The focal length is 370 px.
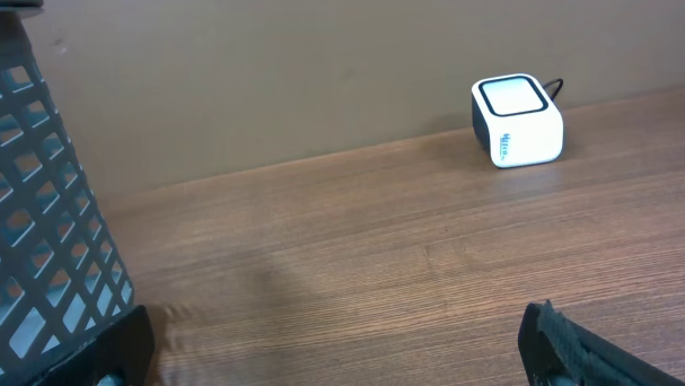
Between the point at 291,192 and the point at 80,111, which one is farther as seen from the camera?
the point at 80,111

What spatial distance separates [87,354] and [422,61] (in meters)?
0.58

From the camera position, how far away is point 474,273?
334mm

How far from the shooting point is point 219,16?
1.726 feet

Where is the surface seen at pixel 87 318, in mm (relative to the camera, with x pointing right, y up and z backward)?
(-176, -87, -248)

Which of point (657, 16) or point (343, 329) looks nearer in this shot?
point (343, 329)

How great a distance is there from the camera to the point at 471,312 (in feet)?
0.98

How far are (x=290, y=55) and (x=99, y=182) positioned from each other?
1.333 ft

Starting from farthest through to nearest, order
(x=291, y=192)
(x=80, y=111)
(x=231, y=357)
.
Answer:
(x=80, y=111) > (x=291, y=192) > (x=231, y=357)

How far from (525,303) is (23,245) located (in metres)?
0.35

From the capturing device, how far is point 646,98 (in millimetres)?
591

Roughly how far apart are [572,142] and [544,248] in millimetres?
241

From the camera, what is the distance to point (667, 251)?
31.6cm

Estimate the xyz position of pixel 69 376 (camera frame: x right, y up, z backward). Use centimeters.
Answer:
(-5.0, -3.4, -6.6)

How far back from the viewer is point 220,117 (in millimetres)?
598

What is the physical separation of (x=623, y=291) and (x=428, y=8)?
43.9 centimetres

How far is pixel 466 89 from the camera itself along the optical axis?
0.60 metres

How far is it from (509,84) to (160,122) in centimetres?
53.8

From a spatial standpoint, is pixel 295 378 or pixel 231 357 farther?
pixel 231 357

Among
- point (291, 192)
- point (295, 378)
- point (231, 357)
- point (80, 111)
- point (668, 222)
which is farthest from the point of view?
point (80, 111)

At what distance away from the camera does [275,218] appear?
479 millimetres

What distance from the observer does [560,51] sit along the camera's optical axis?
1.890ft

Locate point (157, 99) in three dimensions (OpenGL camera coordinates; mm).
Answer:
(-295, 149, -578)
